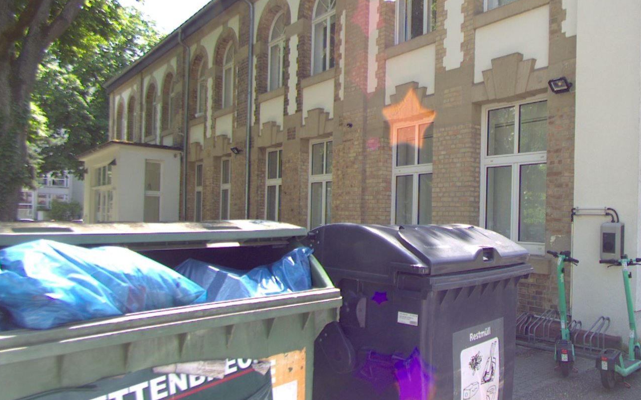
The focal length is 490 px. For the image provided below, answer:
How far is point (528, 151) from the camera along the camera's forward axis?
7029 mm

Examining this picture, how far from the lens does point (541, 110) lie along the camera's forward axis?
7325 mm

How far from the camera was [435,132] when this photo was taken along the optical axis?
26.9 feet

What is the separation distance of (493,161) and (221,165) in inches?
401

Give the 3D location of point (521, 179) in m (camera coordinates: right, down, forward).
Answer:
(3.02, -0.29, 7.14)

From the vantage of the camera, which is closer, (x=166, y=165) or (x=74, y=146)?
(x=166, y=165)

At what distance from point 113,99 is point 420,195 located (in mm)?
21392

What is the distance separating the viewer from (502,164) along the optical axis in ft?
24.5

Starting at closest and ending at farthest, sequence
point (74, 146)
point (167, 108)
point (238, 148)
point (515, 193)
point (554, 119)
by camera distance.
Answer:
1. point (554, 119)
2. point (515, 193)
3. point (238, 148)
4. point (167, 108)
5. point (74, 146)

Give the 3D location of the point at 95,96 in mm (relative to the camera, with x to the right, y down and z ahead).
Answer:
(-15424, -6887, 36190)

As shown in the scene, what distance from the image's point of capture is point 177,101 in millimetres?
18297

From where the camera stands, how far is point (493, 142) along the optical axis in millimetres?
7962

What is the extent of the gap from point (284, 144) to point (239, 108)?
2539 millimetres

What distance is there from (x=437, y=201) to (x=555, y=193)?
2122mm

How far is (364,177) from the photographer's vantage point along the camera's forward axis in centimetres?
967

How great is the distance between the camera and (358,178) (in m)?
9.74

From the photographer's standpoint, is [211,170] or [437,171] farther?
[211,170]

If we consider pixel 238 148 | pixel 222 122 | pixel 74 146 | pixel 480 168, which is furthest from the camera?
pixel 74 146

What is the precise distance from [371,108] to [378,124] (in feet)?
1.24

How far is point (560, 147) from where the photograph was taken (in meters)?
6.37

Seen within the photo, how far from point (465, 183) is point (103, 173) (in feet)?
51.5

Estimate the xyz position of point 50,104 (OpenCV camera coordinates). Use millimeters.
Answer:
(-15641, -5336, 30927)

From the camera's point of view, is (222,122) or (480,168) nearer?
(480,168)
